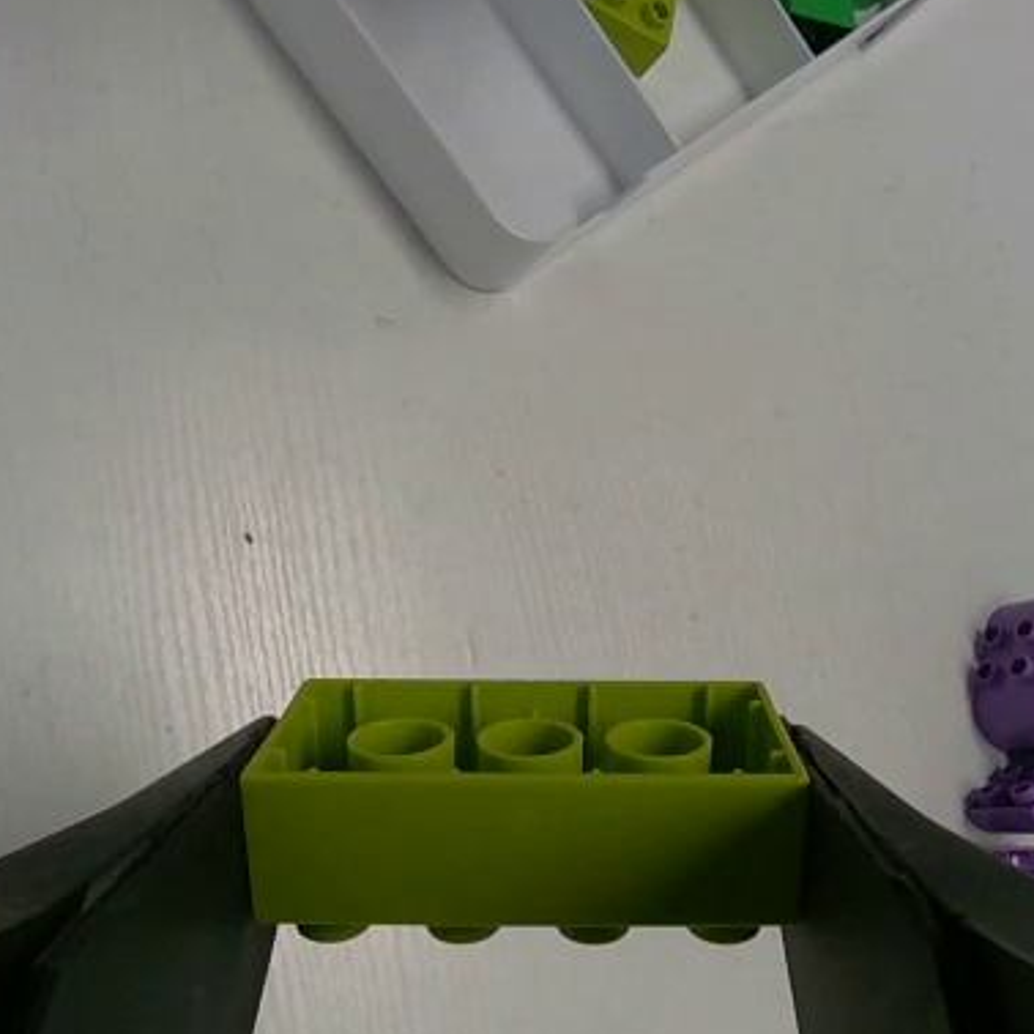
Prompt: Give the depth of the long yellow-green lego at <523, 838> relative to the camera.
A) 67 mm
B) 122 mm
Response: B

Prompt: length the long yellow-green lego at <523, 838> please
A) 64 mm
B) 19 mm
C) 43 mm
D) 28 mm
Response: A

